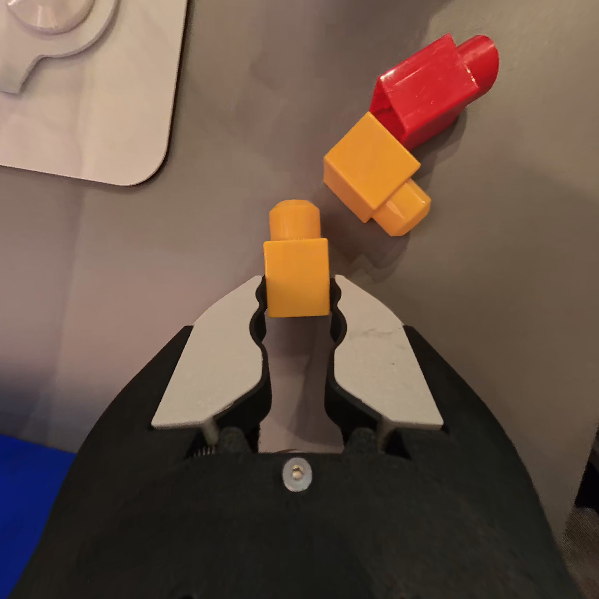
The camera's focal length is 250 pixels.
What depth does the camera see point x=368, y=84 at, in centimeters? 15.3 cm
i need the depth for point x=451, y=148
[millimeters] 151 mm
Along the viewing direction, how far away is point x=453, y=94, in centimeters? 12.0 cm
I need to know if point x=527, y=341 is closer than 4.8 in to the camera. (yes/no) no
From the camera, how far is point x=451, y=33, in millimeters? 147 mm
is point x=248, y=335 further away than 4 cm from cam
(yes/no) yes
